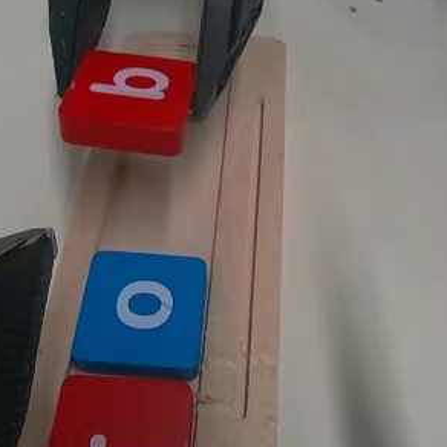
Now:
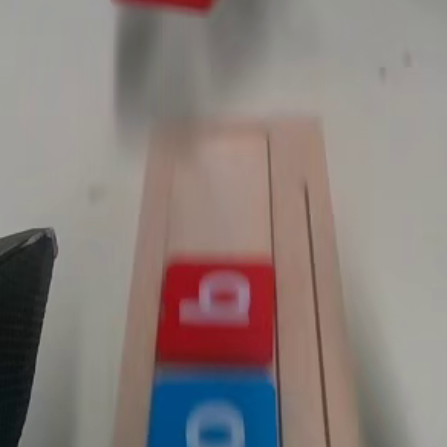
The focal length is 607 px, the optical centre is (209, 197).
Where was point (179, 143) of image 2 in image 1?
hidden
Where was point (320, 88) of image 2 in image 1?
[296, 27]
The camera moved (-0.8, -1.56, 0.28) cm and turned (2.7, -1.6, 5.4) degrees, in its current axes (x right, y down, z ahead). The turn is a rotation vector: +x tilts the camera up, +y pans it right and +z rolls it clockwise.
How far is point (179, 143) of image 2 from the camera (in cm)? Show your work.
In image 1: hidden, so can't triangulate
Estimated depth ~ 21.1 cm
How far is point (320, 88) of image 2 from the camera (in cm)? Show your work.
In image 1: (296, 27)
Lens distortion: small
Without the rotation = (296, 27) rotated by (-2.7, 1.6, -5.4) degrees = (297, 49)
Disparity in y = 49 - 88 = -39 px
Pixels from centre = 49 - 197 = -148 px
Depth = (focal length * move down - pixels from centre * move ahead) / disparity = (607 * (-1.56) - (-148) * 0.28) / (-39) = (-946.92 - (-41.44)) / (-39) = -905.48 / (-39) = 23.2 cm
